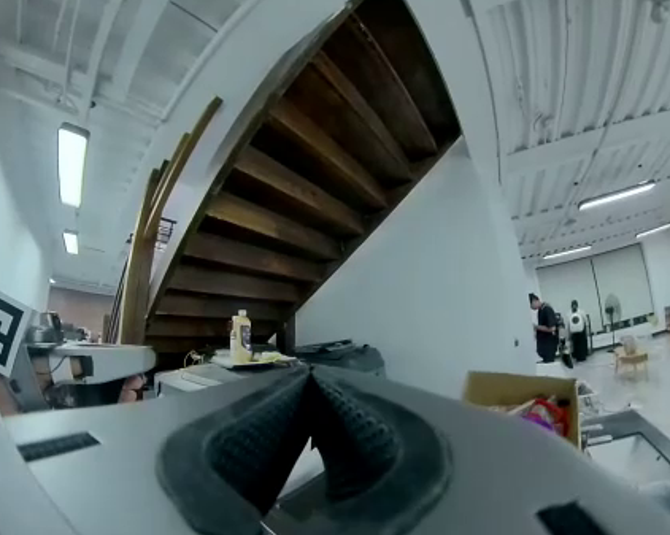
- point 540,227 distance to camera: 3.64 m
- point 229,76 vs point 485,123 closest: point 229,76
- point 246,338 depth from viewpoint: 0.95 m
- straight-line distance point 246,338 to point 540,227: 5.02 m
